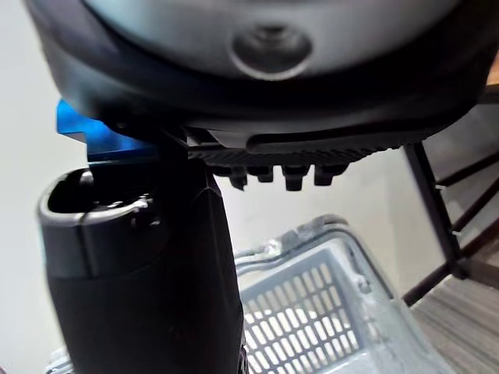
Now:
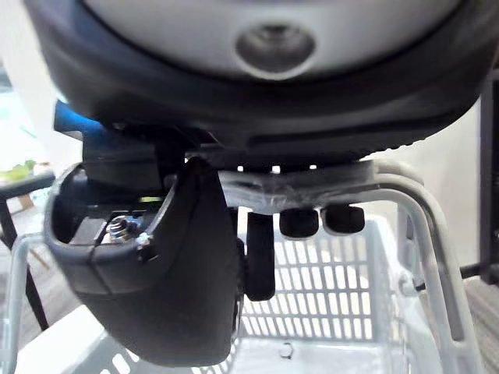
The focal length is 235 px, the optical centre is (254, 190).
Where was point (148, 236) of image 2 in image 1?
moved
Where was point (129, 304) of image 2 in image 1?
on the gripper
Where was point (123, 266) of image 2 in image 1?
on the gripper
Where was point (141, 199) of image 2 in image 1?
moved
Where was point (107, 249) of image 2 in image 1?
moved
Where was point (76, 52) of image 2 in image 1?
on the gripper
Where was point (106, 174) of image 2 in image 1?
moved
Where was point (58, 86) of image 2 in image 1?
on the gripper
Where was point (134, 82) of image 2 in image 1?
on the gripper
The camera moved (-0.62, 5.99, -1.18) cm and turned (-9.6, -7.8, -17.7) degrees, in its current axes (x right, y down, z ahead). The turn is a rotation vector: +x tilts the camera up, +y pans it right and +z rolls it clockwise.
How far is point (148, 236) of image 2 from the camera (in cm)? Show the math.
Same point in image 1: it moved, so can't triangulate
Estimated depth ~ 4.9 cm
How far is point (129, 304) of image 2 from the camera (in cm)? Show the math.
Same point in image 1: it moves with the camera, so can't triangulate
Estimated depth ~ 5.2 cm
